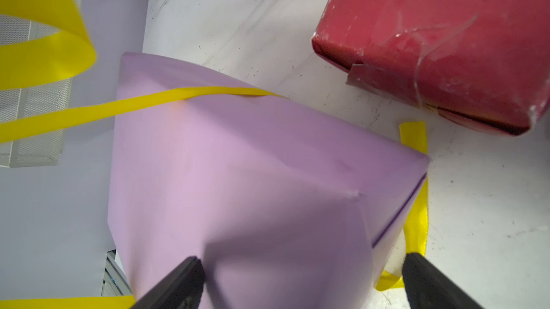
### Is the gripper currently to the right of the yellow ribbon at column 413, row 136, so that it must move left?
No

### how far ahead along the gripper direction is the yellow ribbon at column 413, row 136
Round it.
Around 10 centimeters forward.

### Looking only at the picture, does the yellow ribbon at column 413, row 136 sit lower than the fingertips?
No.

